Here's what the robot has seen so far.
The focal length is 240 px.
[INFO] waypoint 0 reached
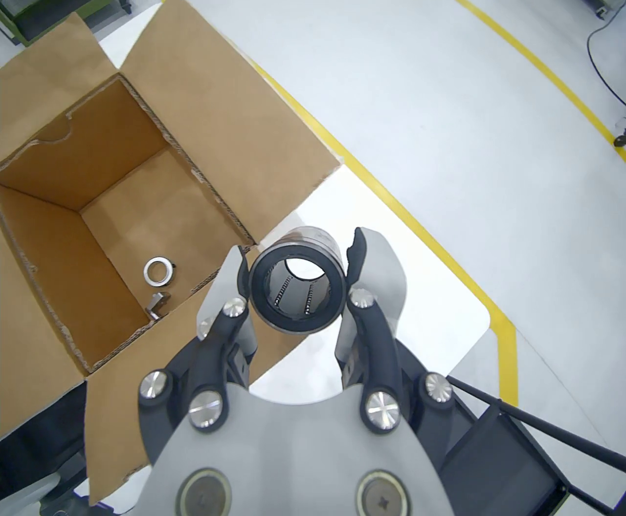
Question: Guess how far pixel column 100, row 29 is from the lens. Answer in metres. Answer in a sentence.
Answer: Along the camera's viewing axis, pixel column 100, row 29 is 1.134 meters out.

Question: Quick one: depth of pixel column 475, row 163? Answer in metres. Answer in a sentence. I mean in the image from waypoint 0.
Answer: In camera coordinates, pixel column 475, row 163 has a depth of 1.134 meters.

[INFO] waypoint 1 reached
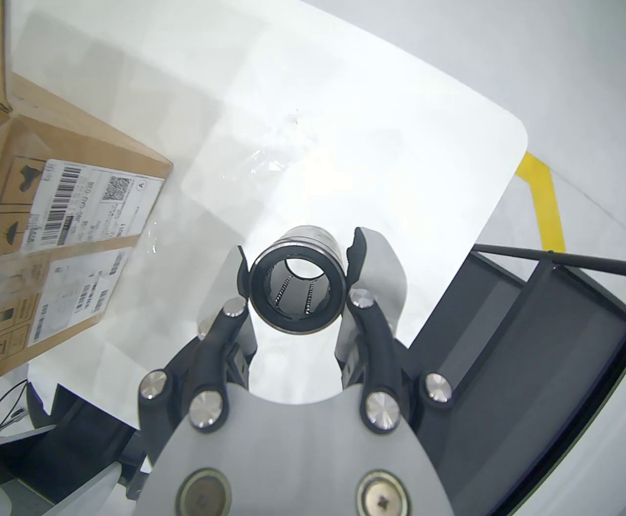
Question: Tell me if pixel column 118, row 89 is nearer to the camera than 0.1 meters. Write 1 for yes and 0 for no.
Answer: 0

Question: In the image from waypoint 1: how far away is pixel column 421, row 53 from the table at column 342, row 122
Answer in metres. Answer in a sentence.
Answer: The 3D distance between the table at column 342, row 122 and pixel column 421, row 53 comes to 0.873 meters.

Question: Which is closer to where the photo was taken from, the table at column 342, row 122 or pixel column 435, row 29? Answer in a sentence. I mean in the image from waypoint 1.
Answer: Looking at the table at column 342, row 122 and pixel column 435, row 29, the camera sits closer to the table at column 342, row 122.

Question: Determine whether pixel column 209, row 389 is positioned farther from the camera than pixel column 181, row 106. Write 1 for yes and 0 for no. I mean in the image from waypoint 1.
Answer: 0

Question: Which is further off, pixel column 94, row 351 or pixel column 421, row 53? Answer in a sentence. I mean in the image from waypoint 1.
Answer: Between pixel column 421, row 53 and pixel column 94, row 351, the one that lies farther from the camera is pixel column 421, row 53.

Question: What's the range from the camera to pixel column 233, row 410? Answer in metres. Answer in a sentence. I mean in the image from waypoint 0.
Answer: From where the picture was taken, pixel column 233, row 410 is about 0.058 meters away.

